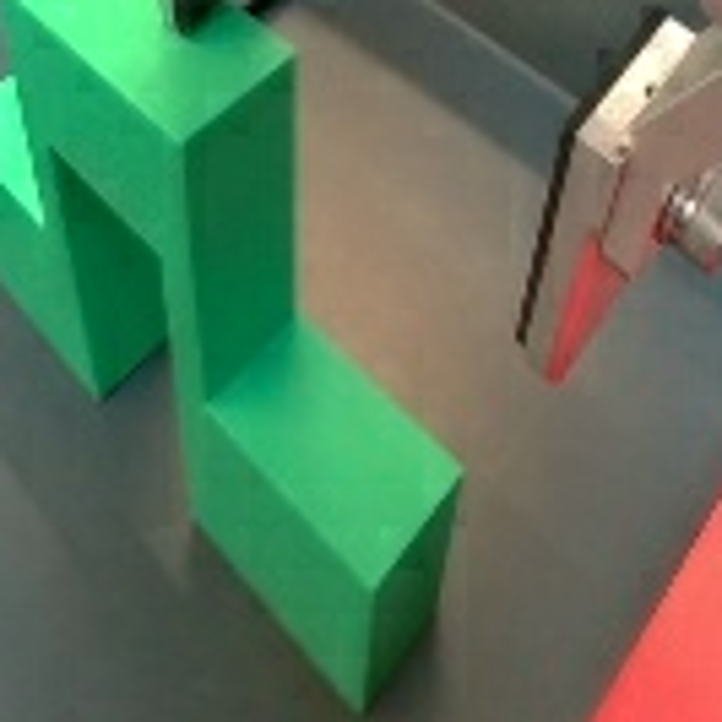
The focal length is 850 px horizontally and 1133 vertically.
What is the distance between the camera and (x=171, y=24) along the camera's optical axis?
0.524ft

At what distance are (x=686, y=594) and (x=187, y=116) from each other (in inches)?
4.44

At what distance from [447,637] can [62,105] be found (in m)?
0.130

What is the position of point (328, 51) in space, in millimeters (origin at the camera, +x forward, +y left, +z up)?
(324, 13, 90)

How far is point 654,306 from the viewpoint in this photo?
268 millimetres

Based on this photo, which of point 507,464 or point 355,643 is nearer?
point 355,643

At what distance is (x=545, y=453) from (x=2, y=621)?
0.482 feet

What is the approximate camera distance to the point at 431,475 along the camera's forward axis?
7.16 inches

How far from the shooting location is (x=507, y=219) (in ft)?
0.932

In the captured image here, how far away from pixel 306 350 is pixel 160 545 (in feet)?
0.198

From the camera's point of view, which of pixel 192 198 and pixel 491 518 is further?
pixel 491 518

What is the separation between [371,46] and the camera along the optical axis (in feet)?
1.073

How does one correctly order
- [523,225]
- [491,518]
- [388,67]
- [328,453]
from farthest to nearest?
[388,67] → [523,225] → [491,518] → [328,453]

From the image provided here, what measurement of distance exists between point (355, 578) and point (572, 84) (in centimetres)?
19.7

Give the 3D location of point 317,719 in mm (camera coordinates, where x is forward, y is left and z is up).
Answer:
(201, 10, -63)

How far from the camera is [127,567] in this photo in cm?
21.7

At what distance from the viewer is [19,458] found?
23.1 cm

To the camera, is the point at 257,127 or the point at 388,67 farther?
the point at 388,67

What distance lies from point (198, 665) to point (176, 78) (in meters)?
0.108

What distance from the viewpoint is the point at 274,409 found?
18.8cm

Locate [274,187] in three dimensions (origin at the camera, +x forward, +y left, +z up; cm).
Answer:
(17.3, 1.8, 2.7)

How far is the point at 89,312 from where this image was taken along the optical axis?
0.222m

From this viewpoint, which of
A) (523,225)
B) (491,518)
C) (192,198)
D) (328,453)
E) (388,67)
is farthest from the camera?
(388,67)
